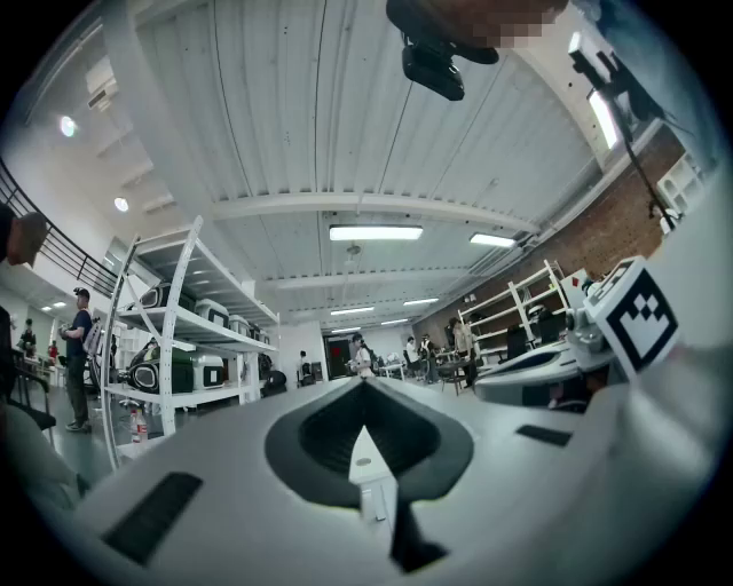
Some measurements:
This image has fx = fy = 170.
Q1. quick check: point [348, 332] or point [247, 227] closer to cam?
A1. point [247, 227]

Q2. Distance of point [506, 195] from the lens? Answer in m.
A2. 1.91 m

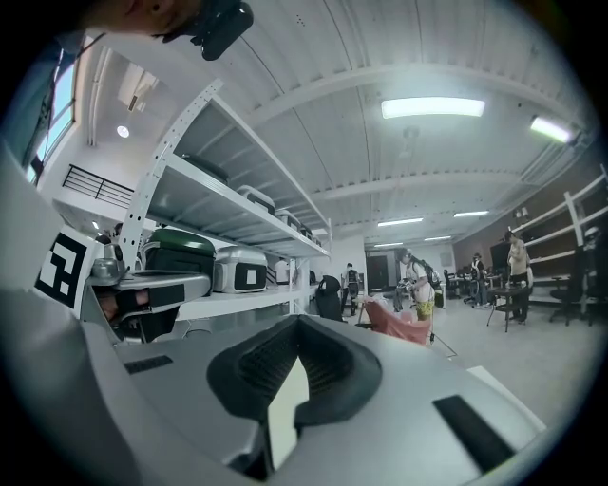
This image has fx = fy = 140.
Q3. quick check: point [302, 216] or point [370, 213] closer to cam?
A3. point [302, 216]

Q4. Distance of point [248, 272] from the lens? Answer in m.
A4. 0.75 m

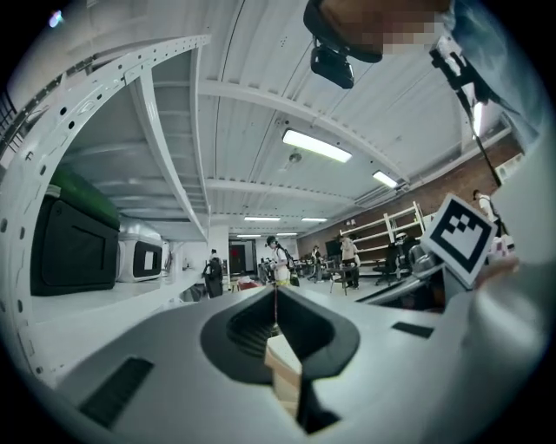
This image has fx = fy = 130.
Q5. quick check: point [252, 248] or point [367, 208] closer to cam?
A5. point [367, 208]

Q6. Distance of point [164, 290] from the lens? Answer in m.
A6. 0.31 m

